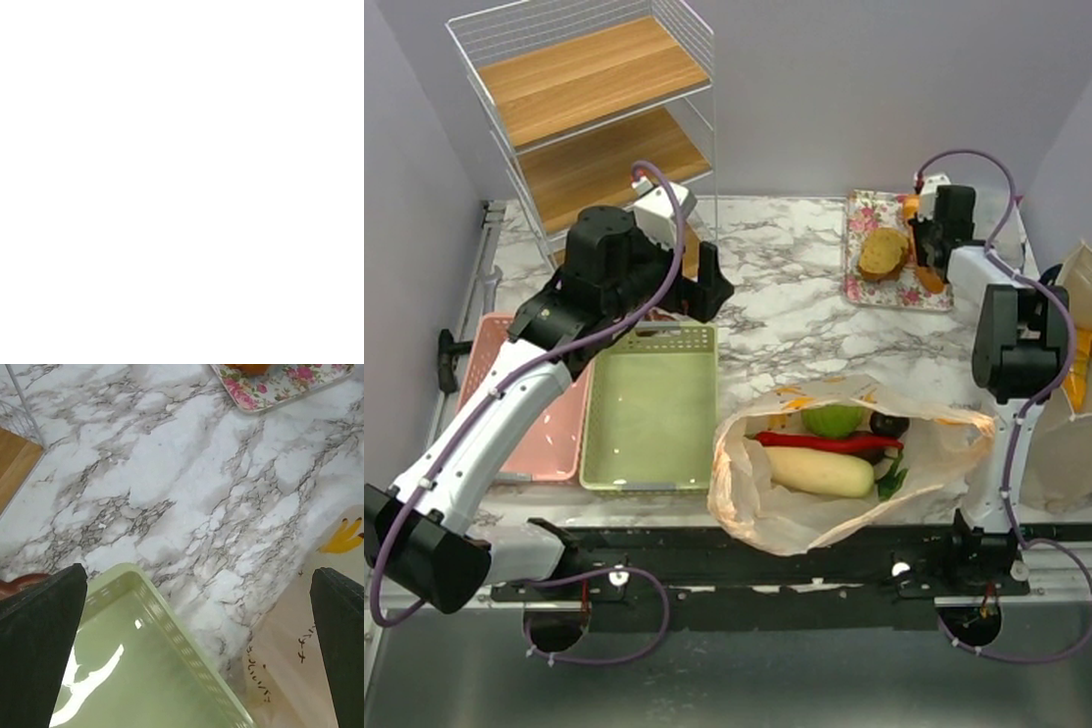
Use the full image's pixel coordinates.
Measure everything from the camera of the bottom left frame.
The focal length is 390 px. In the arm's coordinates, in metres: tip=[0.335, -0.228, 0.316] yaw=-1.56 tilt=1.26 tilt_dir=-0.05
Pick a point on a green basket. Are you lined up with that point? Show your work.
Green basket: pixel (195, 682)
Going straight down, the gripper lands at: (157, 643)
Offset right in the picture ≈ 0.043 m
Offset up in the picture ≈ -0.039 m
Picture right, in the arm's axes = (cos(yaw), sin(yaw)) = (cos(-1.56), sin(-1.56)) = (0.011, -1.000)
Picture up, in the arm's axes = (-sin(yaw), cos(yaw)) = (1.000, 0.011)
Move = offset right × picture right + offset up × picture up = 0.043 × (0.011, -1.000) + (-0.039) × (1.000, 0.011) = (-0.039, -0.043) m
Target = tip + move = (0.335, -0.228) + (-0.039, -0.043) = (0.296, -0.271) m
Length of the move = √((-0.039)² + (-0.043)²) = 0.058 m
Lined up (within 0.02 m)? 0.058 ≥ 0.02, so no
